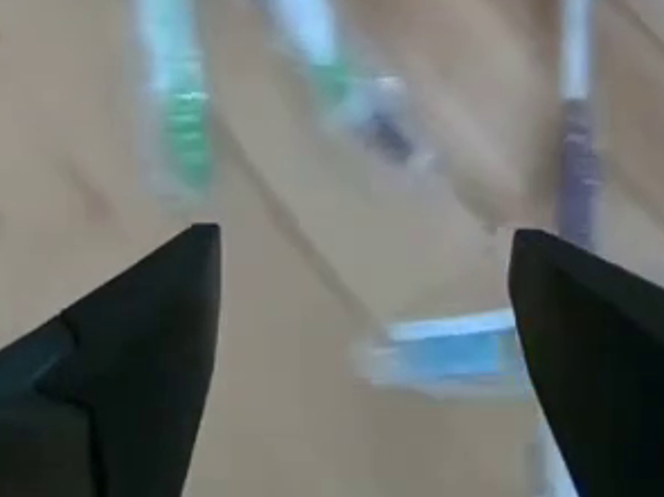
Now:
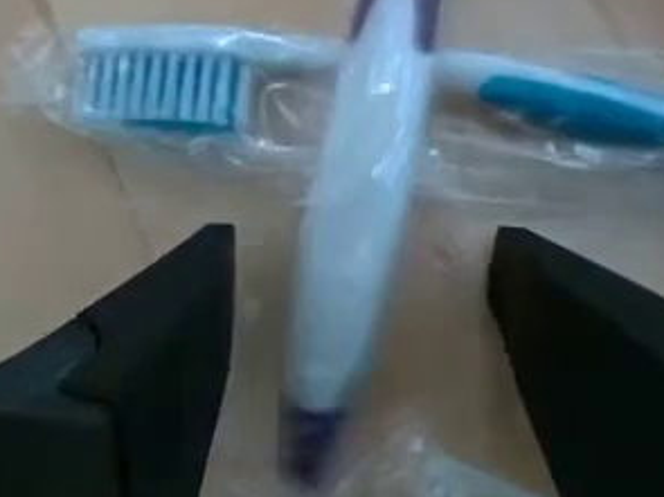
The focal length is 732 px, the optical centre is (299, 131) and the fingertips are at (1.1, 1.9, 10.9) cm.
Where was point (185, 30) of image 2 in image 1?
[457, 320]
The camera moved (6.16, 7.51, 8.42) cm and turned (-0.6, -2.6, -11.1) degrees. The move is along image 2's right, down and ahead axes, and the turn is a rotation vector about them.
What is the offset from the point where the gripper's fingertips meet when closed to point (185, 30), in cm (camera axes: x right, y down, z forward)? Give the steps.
Match in image 1: (457, 320)
Lens distortion: small
Corrected for the turn = (457, 320) rotated by (0.6, 2.6, 11.1) degrees = (452, 344)
Shift in y = 344 - 30 = 314 px
Pixels from centre = 344 - 131 = 213 px
Depth = (focal length · move down - pixels from centre · move ahead) / shift = (732 · 7.51 - 213 · 8.42) / 314 = (5497.32 - 1793.46) / 314 = 3703.86 / 314 = 11.8 cm
Right of the camera = (x - centre x) · depth / focal length = (185 - 299) · 11.8 / 732 = -1.8 cm
Down from the camera = (y - centre y) · depth / focal length = (30 - 131) · 11.8 / 732 = -1.6 cm
From the fingertips = (right, down, depth) - fingertips = (-1.8, -1.6, 11.8) - (1.1, 1.9, 10.9) = (-2.9, -3.5, 0.9) cm
Between the fingers? no
